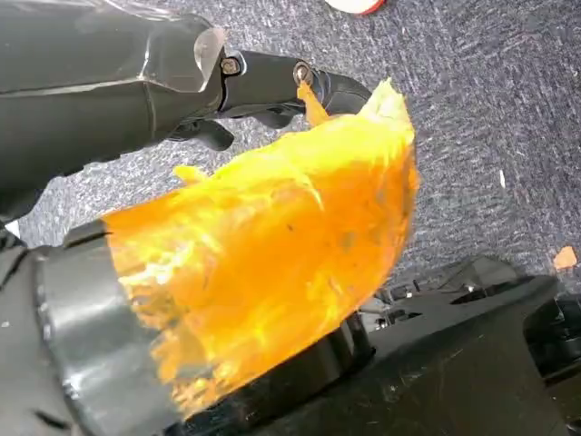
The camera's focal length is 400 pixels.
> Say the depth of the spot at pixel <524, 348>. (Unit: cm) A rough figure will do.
15 cm
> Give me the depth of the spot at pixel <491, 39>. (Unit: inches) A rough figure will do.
22 in
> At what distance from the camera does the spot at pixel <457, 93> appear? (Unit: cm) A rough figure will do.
58 cm
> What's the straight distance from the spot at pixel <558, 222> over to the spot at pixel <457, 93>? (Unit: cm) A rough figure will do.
22 cm
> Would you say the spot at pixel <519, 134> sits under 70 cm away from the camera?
yes
